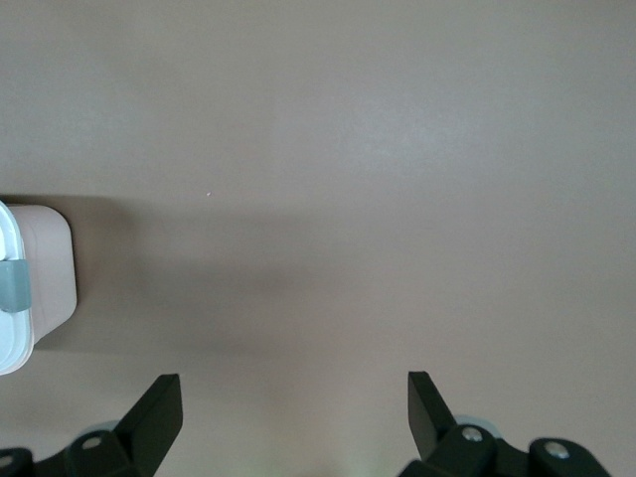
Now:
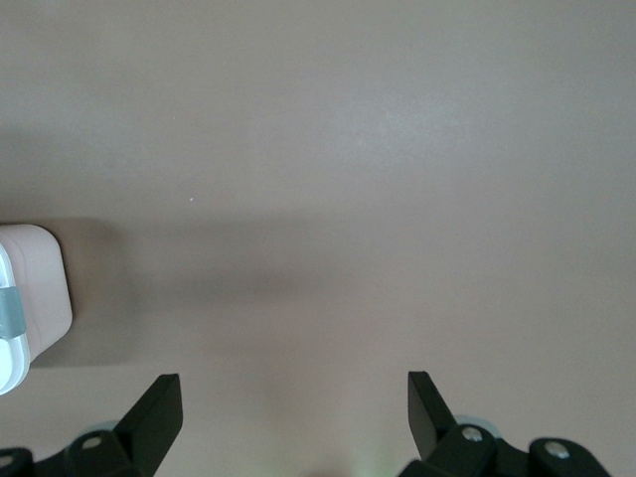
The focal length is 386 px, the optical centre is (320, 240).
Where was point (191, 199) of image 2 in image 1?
[208, 193]
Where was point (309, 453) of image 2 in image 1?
[303, 457]
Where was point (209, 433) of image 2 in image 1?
[204, 429]
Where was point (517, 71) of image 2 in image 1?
[545, 94]
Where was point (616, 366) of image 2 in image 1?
[616, 394]
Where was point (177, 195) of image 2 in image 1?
[194, 188]
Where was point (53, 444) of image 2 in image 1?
[45, 427]
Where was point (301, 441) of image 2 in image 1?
[296, 444]
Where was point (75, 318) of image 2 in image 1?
[79, 303]
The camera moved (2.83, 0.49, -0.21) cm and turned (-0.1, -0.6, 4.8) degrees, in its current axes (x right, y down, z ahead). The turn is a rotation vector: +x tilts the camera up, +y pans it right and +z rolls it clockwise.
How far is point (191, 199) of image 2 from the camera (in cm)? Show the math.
In image 1: (208, 193)
Lens distortion: small
With the camera's turn undone = (208, 193) rotated by (0.1, 0.6, -4.8) degrees = (209, 202)
Parallax in x = 209 - 191 = 18 px
Pixels from centre = 209 - 320 = -111 px
Depth = (focal length · move right - pixels from centre · move ahead) / parallax = (386 · 2.83 - (-111) · (-0.21)) / 18 = (1092.38 - 23.31) / 18 = 1069.07 / 18 = 59.4 cm
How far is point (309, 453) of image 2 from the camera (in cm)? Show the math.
In image 1: (303, 457)
Lens distortion: small
With the camera's turn undone = (303, 457) rotated by (0.1, 0.6, -4.8) degrees = (325, 457)
Parallax in x = 325 - 309 = 16 px
Pixels from centre = 325 - 320 = 5 px
Depth = (focal length · move right - pixels from centre · move ahead) / parallax = (386 · 2.83 - 5 · (-0.21)) / 16 = (1092.38 - (-1.05)) / 16 = 1093.43 / 16 = 68.3 cm
